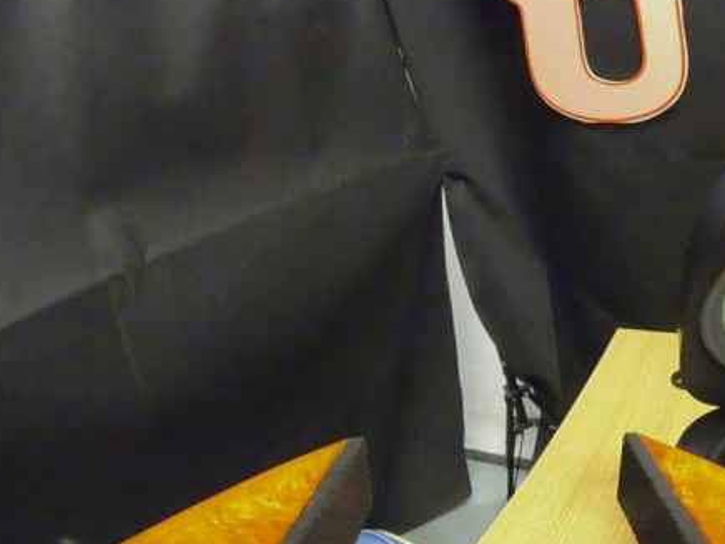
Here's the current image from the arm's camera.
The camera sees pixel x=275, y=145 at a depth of 28.9 in.
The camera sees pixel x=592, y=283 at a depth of 38.1 in.
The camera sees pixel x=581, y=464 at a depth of 21.1 in.
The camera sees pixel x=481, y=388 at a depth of 50.8 in.
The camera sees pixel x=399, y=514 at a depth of 46.3 in.
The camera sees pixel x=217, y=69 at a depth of 25.5 in.
